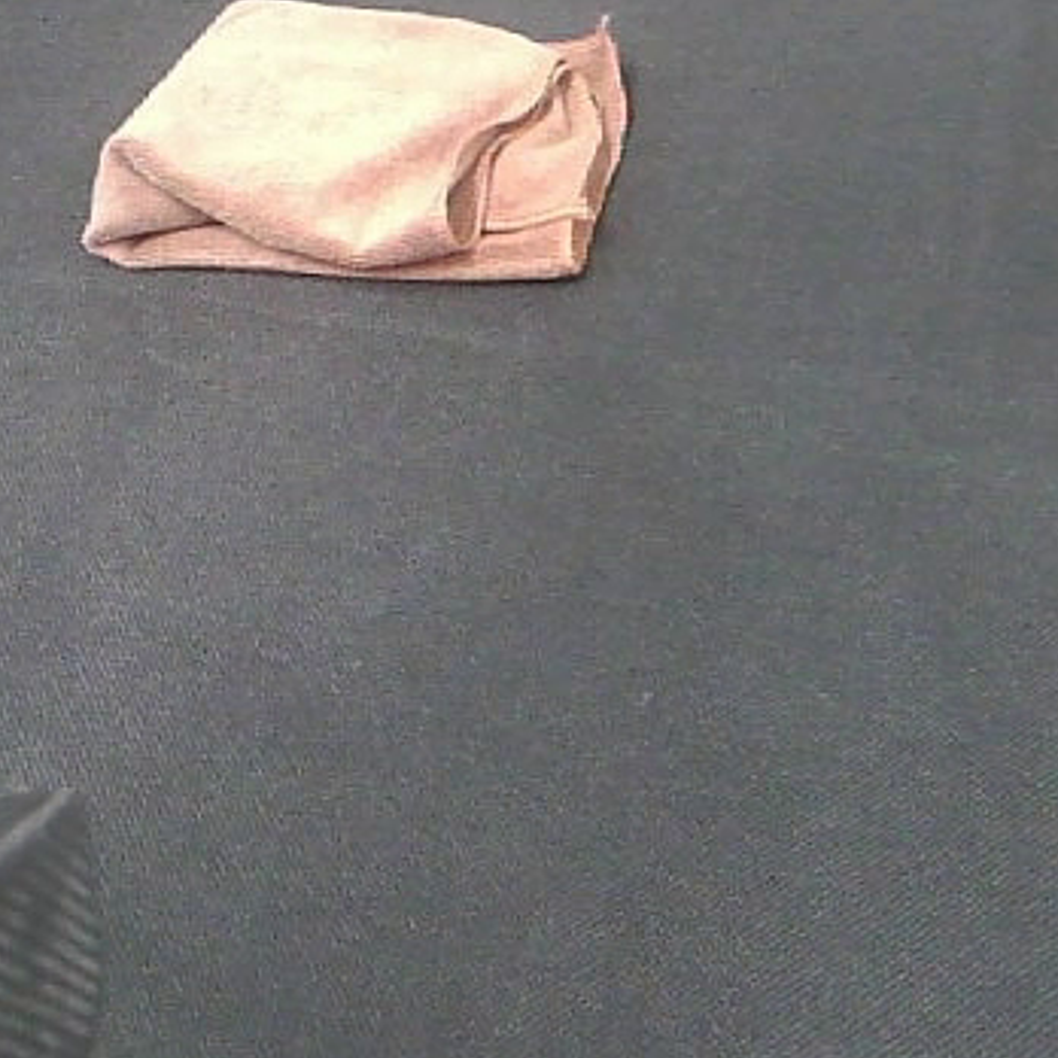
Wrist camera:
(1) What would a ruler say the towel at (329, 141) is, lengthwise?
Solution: 0.179 m
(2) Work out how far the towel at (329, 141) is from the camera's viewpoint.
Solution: 0.537 m
